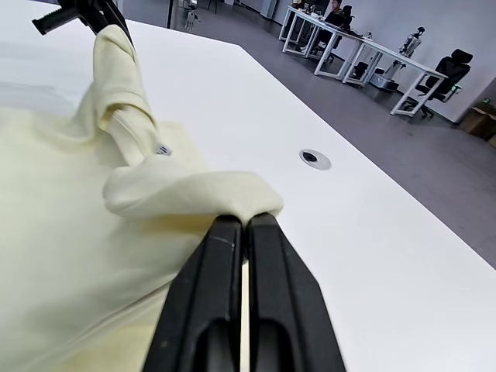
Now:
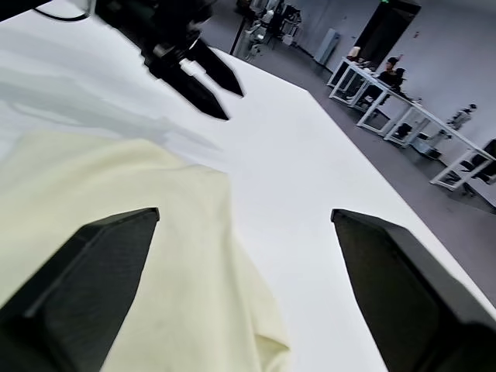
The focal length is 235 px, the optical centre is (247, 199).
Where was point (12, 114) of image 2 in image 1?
out of view
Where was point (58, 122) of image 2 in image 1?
out of view
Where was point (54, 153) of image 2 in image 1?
out of view
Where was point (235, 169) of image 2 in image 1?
[164, 120]
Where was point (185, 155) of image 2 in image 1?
hidden
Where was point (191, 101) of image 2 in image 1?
hidden
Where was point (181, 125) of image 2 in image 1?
hidden
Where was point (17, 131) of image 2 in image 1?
out of view
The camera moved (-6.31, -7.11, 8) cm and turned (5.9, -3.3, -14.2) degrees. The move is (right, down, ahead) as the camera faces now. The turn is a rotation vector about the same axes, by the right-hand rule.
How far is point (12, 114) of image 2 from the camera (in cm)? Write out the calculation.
In image 1: out of view, so can't triangulate
Depth by eye ≈ 21.0 cm
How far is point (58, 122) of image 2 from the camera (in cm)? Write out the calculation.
In image 1: out of view, so can't triangulate
Depth by eye ≈ 22.8 cm
